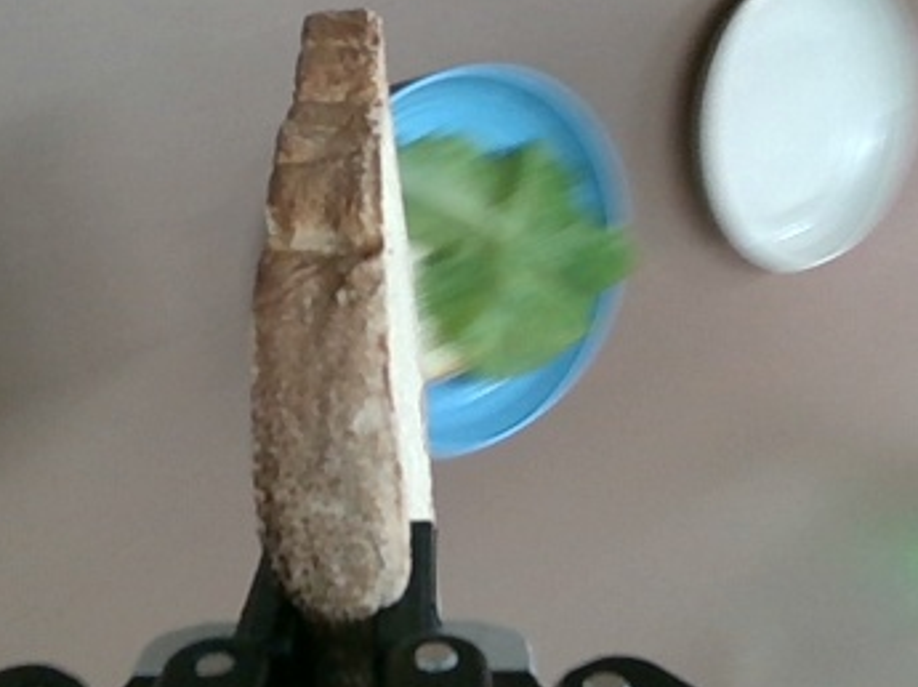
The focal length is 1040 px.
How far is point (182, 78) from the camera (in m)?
0.456
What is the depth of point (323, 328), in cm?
12.5
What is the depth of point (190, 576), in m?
0.490
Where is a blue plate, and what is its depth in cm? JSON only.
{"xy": [501, 107], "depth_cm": 54.3}
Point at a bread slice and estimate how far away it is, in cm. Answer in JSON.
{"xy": [336, 387], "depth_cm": 12.4}
